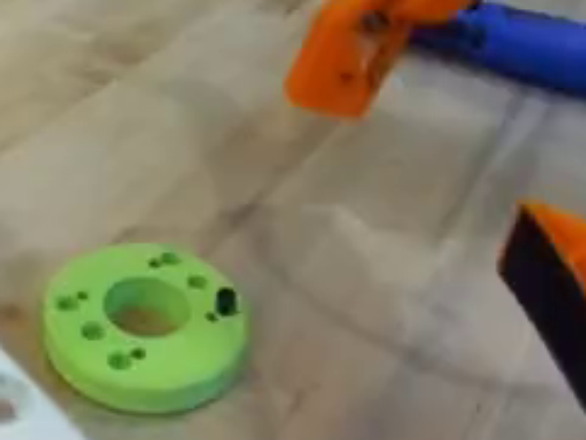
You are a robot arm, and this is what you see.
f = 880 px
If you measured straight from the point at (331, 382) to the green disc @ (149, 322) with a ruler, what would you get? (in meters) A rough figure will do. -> 0.08
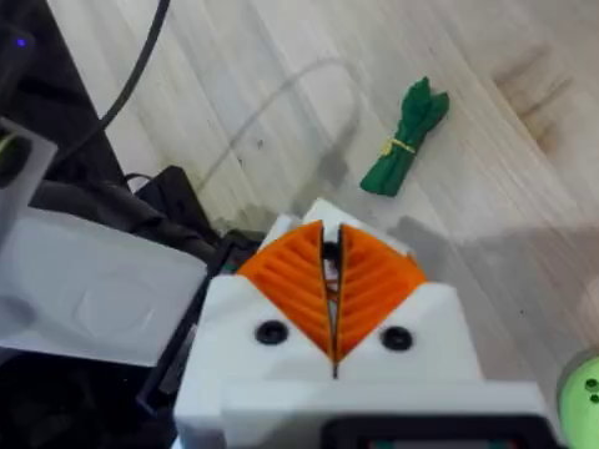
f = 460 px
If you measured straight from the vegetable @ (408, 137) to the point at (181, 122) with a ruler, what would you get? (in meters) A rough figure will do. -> 0.24
